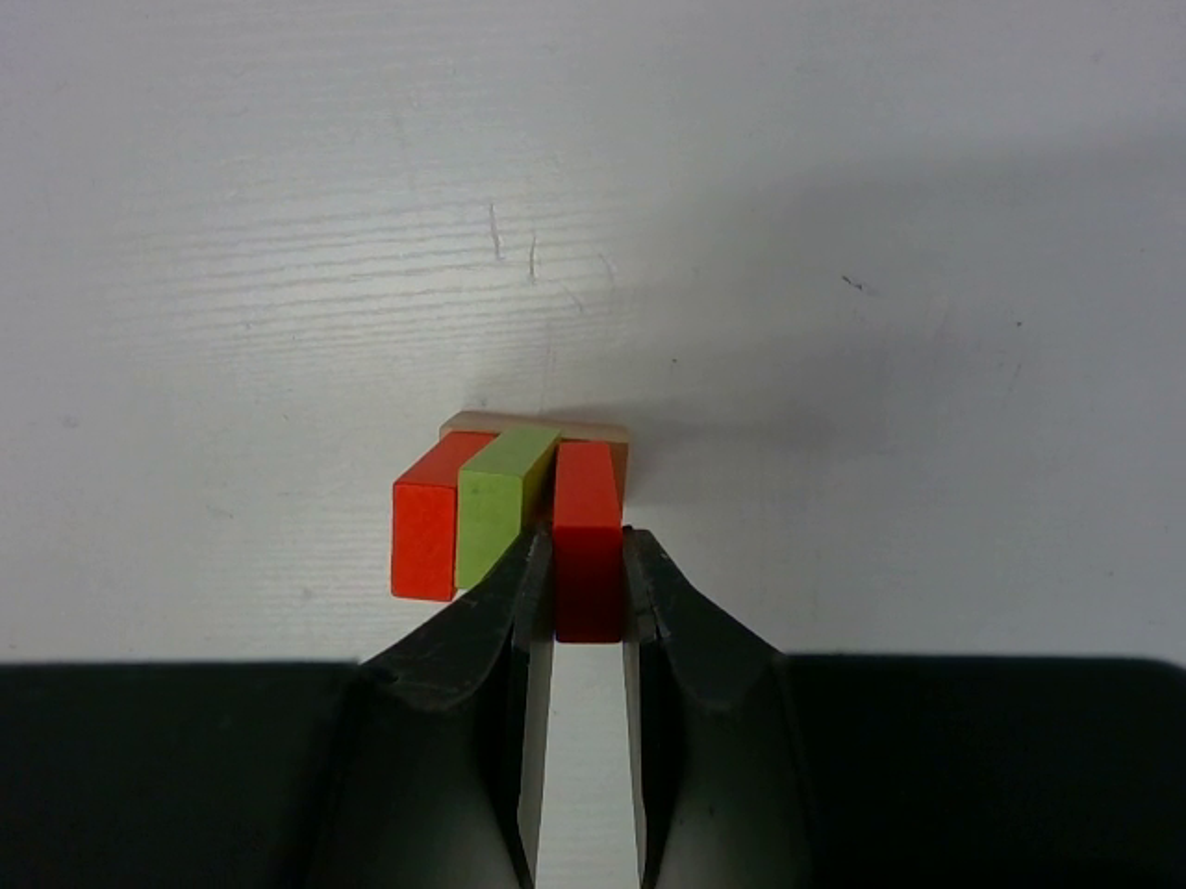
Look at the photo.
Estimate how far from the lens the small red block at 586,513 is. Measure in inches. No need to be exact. 6 inches
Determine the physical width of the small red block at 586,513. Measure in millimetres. 12 millimetres
